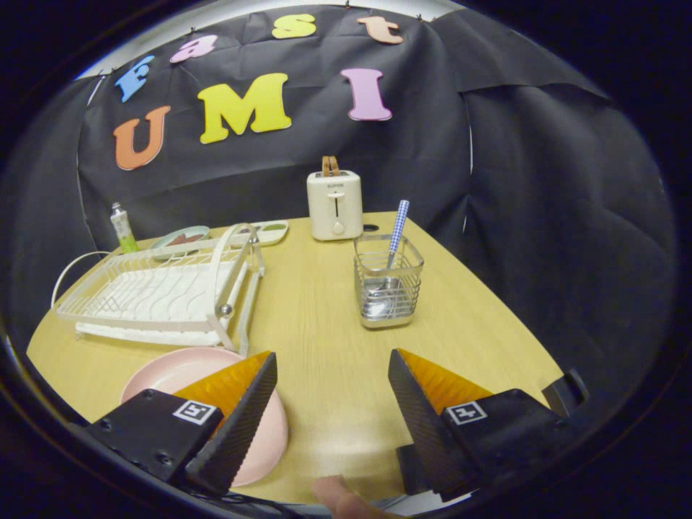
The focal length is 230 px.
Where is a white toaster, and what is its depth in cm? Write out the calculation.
Position in the image: (334, 189)
Endpoints: (308, 202), (361, 197)
Span in the image = √((361 - 308)² + (202 - 197)²) = 53 px
True span ≈ 11.8 cm
Depth = focal length · true span / span in the image = 230 · 11.8 / 53 = 51.2 cm
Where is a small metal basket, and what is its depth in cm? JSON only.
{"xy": [385, 278], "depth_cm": 26.5}
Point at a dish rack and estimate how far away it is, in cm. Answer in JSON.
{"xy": [158, 296], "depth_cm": 34.9}
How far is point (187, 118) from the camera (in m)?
0.555
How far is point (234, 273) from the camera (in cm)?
28.6
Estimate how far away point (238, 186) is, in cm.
74.1
